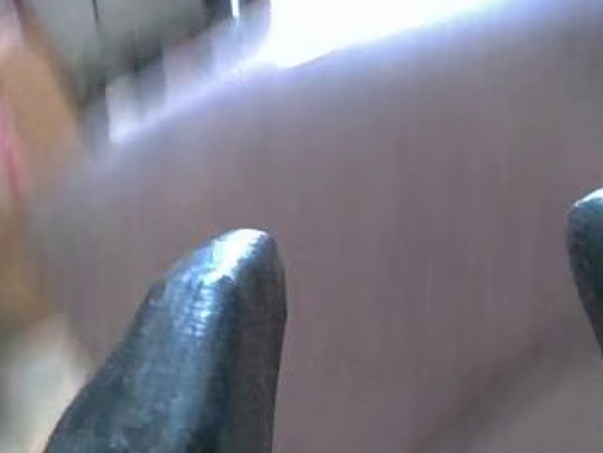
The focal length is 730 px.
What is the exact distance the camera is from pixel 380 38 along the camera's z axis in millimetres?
447

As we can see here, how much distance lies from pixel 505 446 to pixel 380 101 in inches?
8.07

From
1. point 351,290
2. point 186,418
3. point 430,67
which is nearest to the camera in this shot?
point 186,418

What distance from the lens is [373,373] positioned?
36.0cm

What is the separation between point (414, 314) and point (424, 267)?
2.5 centimetres

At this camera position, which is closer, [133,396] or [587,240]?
[133,396]

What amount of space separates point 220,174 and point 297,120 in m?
0.054

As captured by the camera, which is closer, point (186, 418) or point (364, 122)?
point (186, 418)

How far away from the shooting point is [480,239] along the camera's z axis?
0.383 m

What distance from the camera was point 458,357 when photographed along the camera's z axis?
1.226 ft

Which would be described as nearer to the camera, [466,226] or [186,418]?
[186,418]

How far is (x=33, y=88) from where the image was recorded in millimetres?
1037

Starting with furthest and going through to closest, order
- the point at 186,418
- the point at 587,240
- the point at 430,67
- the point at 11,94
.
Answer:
the point at 11,94 > the point at 430,67 > the point at 587,240 > the point at 186,418

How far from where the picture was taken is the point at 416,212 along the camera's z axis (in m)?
0.382

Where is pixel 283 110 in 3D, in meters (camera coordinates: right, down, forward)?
(-0.010, -0.065, 0.413)

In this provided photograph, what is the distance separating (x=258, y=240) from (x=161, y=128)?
34.5 cm

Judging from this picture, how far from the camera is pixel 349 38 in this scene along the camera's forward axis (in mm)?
452

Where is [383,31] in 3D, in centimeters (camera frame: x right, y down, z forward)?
(5.1, -12.0, 45.3)

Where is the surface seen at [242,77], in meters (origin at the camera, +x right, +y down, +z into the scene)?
(-0.035, -0.088, 0.442)

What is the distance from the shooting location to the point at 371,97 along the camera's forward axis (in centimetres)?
41.3

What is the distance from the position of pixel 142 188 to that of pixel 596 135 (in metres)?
0.263

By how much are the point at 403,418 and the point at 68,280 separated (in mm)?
198

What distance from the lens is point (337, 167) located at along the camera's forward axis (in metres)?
0.389
